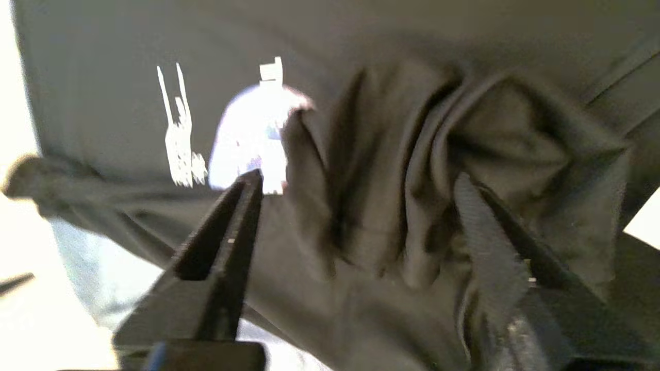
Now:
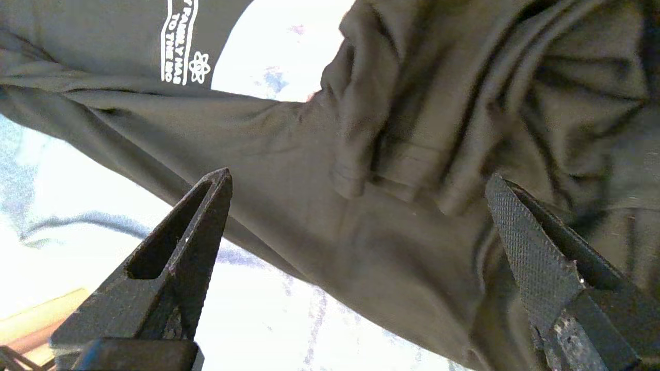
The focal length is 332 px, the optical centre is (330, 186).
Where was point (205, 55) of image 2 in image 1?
[202, 161]
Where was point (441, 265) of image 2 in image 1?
[425, 334]
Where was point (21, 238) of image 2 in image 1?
[97, 322]
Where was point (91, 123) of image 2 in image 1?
[130, 227]
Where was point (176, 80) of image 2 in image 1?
[185, 184]
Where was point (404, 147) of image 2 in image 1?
[358, 233]
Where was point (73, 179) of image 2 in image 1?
[124, 272]
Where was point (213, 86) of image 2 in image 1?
[211, 186]
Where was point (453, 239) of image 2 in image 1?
[431, 308]
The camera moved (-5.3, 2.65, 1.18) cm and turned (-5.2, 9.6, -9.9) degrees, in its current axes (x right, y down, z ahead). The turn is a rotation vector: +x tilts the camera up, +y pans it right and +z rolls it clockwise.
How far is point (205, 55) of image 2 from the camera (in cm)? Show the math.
In image 1: (202, 161)
Lens distortion: small
Corrected for the turn = (202, 161) rotated by (5.2, -9.6, 9.9) degrees = (141, 98)
Shift in x = 141 - 205 = -64 px
Pixels from centre = 141 - 330 = -189 px
Depth = (focal length × move right - pixels from centre × move ahead) / shift = (332 × (-5.3) - (-189) × 1.18) / (-64) = (-1759.6 - (-223.02)) / (-64) = -1536.58 / (-64) = 24.0 cm
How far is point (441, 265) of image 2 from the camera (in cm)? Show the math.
In image 1: (425, 334)
Lens distortion: small
Corrected for the turn = (425, 334) rotated by (5.2, -9.6, 9.9) degrees = (343, 304)
Shift in x = 343 - 441 = -98 px
Pixels from centre = 343 - 330 = 13 px
Depth = (focal length × move right - pixels from centre × move ahead) / shift = (332 × (-5.3) - 13 × 1.18) / (-98) = (-1759.6 - 15.34) / (-98) = -1774.94 / (-98) = 18.1 cm
